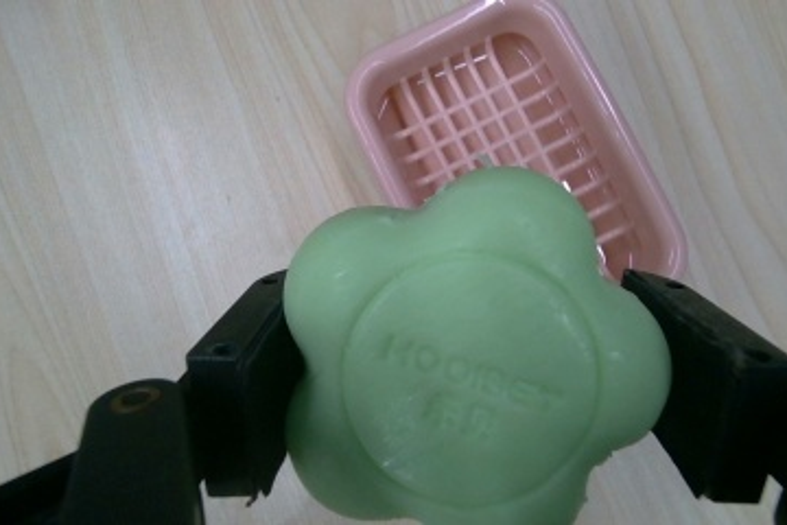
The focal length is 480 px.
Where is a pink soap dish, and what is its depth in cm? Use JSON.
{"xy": [479, 92], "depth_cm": 18.6}
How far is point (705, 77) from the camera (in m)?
0.192
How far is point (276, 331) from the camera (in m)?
0.074
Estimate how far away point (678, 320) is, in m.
0.078
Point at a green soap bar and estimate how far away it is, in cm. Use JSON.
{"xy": [486, 355], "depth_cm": 6.6}
